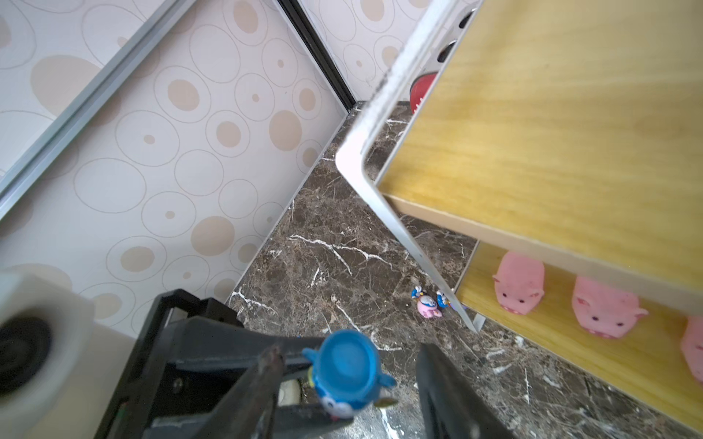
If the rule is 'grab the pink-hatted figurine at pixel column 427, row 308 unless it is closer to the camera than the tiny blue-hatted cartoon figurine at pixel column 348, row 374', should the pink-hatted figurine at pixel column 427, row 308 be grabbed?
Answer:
yes
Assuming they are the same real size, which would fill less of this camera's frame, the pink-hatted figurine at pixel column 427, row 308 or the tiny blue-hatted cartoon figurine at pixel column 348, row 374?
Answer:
the pink-hatted figurine
